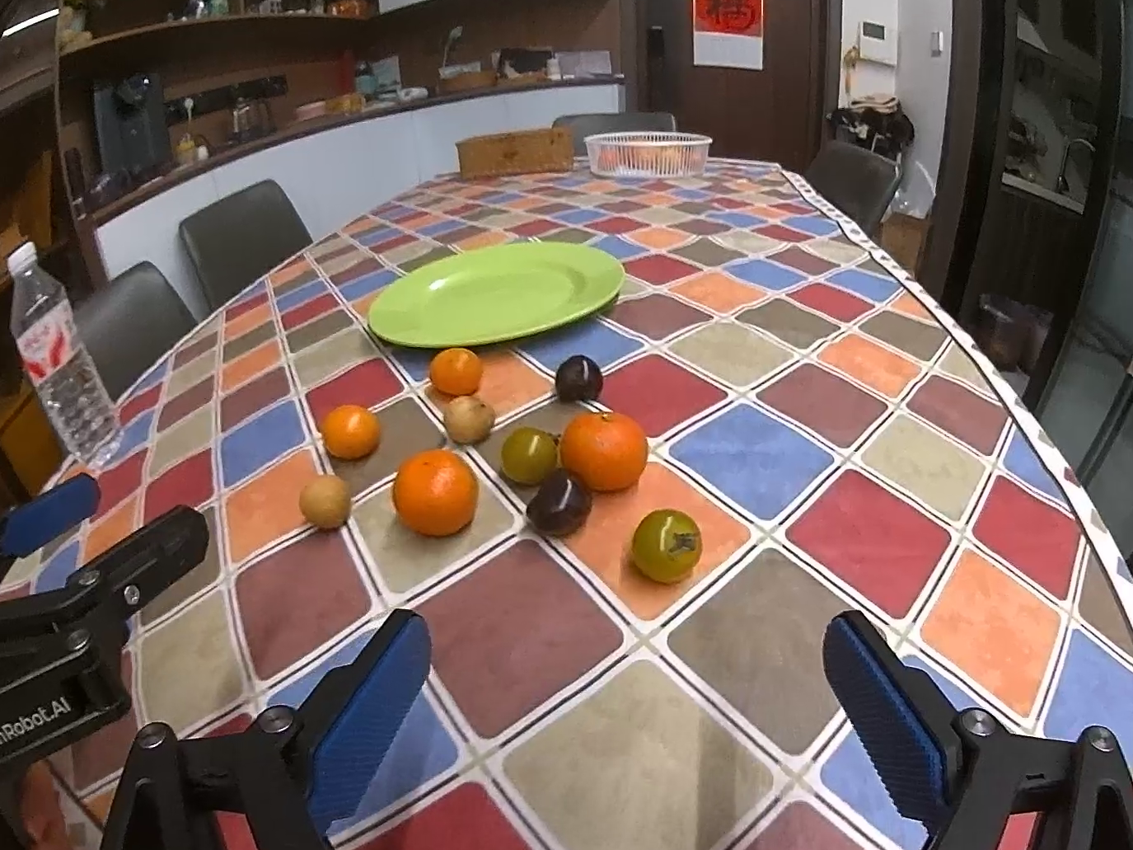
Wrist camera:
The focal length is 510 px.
[request] Ignore everything else; how wide is the dark fruit at <562, 501>? Round it.
[reply] 2 centimetres
[request] In the real world, how wide is the green tomato at <667, 538>? Round it.
[reply] 3 centimetres
[request] Camera-to-dark fruit at <562, 501> range? Round it.
[reply] 21 centimetres
